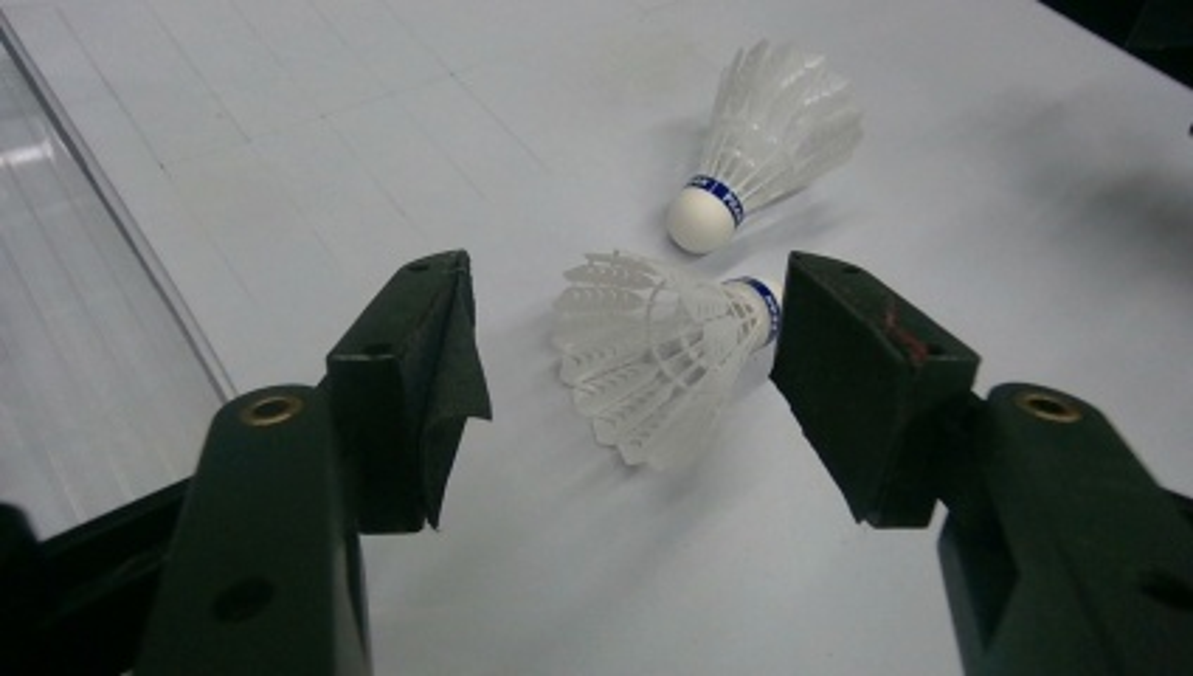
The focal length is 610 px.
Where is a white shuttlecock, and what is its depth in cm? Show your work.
Position in the image: (656, 390)
Edges: (558, 344), (735, 380)
Size in pixels = √((735 - 558)² + (380 - 344)²) = 181 px
Physical size ≈ 5.7 cm
Depth = focal length · physical size / size in pixels = 610 · 5.7 / 181 = 19.2 cm
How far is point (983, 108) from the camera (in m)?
0.34
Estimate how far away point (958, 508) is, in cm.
7.8
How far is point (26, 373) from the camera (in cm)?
17.0
